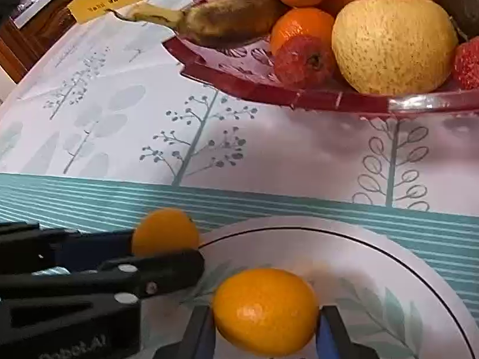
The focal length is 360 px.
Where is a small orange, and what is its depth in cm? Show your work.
Pixel: (265, 311)
Opposite edges: (210, 302), (317, 320)
Size in the image = √((317 − 210)² + (320 − 302)²) = 109 px
True size ≈ 3.6 cm
Distance = focal length × true size ÷ size in the image = 360 × 3.6 ÷ 109 = 11.9 cm
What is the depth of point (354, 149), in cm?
19.3
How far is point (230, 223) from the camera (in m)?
0.192
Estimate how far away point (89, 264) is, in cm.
16.2
